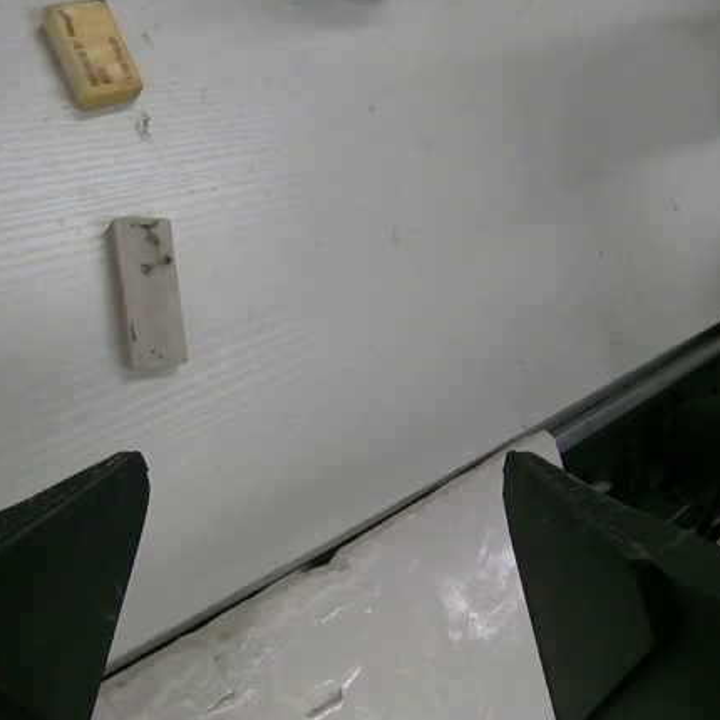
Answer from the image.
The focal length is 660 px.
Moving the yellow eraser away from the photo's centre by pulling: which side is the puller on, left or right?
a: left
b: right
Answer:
a
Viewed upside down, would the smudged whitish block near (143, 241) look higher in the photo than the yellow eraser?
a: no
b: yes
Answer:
b
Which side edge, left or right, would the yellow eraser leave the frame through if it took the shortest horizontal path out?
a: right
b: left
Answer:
b
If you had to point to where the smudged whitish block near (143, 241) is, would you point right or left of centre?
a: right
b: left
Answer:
b
